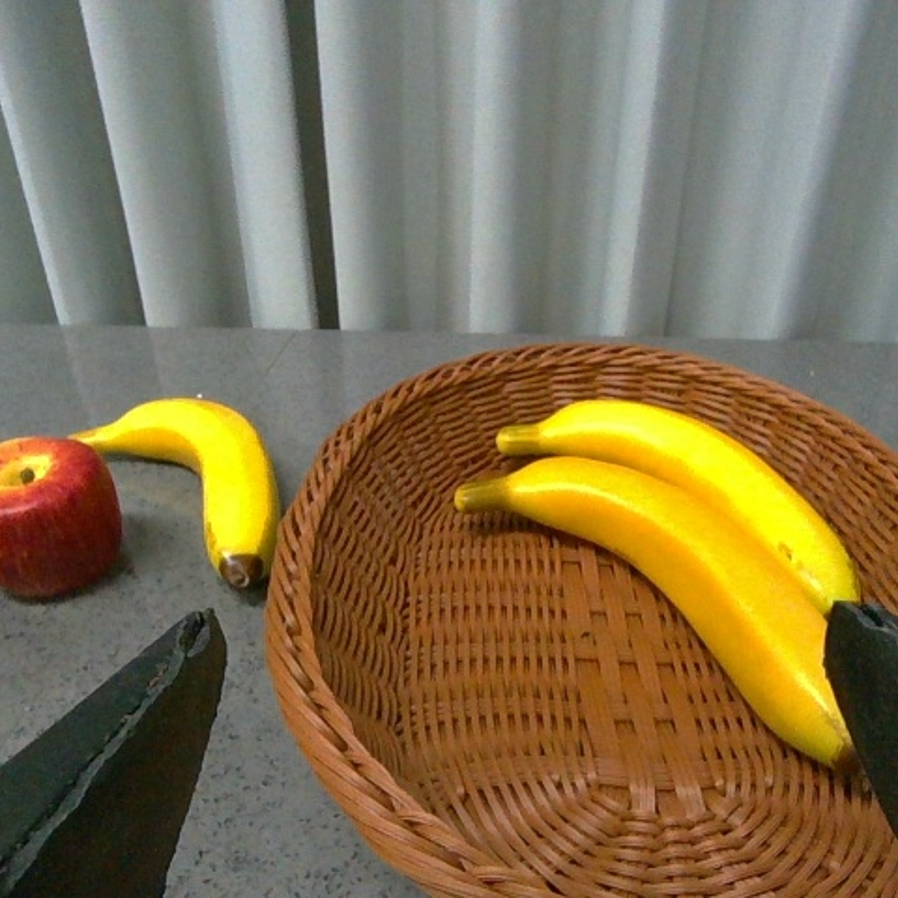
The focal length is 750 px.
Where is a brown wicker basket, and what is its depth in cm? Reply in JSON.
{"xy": [509, 711], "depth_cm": 27.4}
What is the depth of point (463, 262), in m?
0.633
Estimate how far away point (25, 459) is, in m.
0.340
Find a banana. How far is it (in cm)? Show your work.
Position in the image: (676, 448)
Edges: (556, 414), (852, 562)
Apparent span = sqrt((852 - 556)^2 + (562 - 414)^2) = 331 px
Physical span ≈ 16.3 cm
Distance from the camera = focal length * physical span / apparent span = 750 * 16.3 / 331 = 36.9 cm
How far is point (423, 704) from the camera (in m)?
0.276
